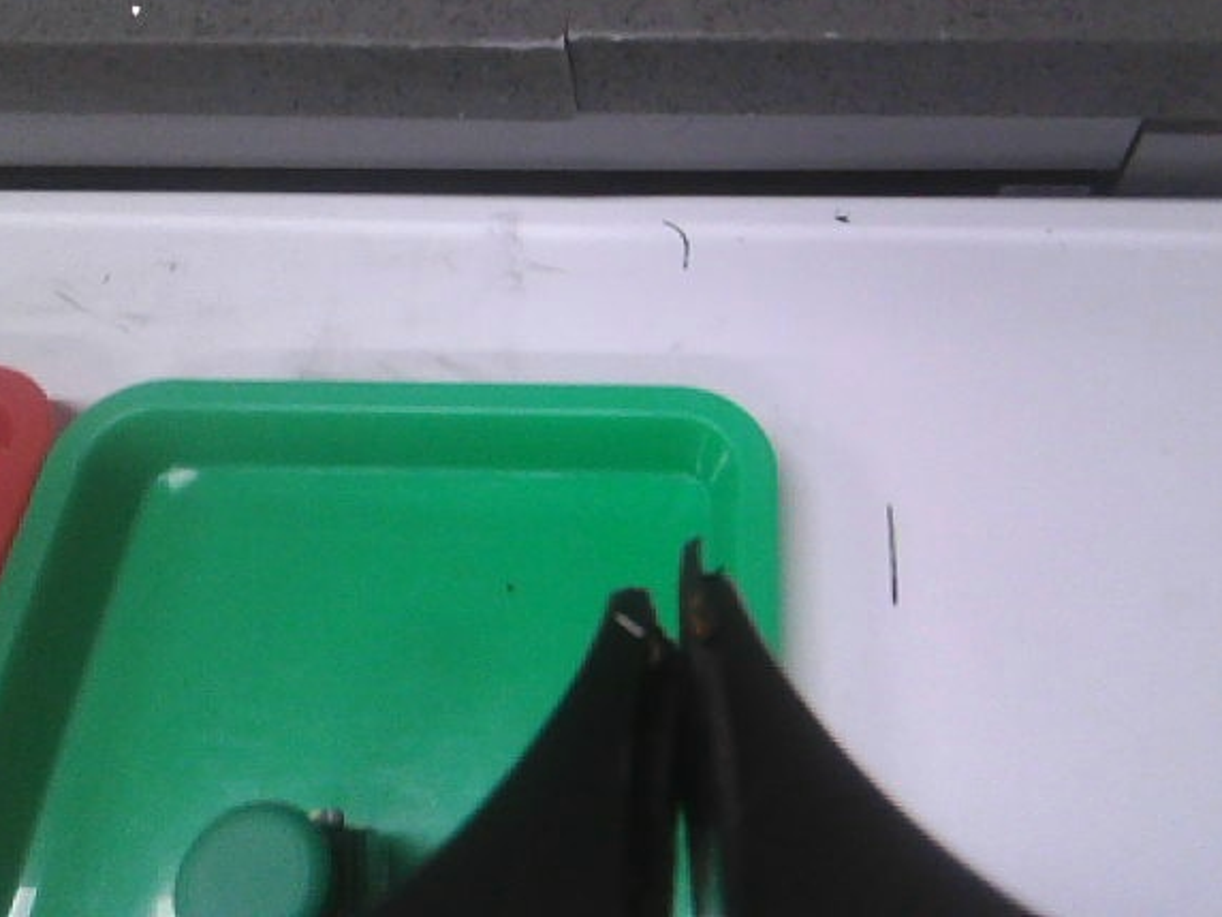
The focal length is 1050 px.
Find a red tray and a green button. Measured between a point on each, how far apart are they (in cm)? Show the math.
Red tray: pixel (13, 409), depth: about 39.0 cm
Green button: pixel (261, 862), depth: about 25.9 cm
Gap across the image: about 17.6 cm
Depth gap = 39.0 - 25.9 = 13.1 cm
Total distance = sqrt(gap across the image^2 + depth gap^2) = sqrt(17.6^2 + 13.1^2) = 21.9 cm
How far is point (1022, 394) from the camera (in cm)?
40.6
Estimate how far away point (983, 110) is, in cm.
40.4
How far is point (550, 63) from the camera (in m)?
0.393
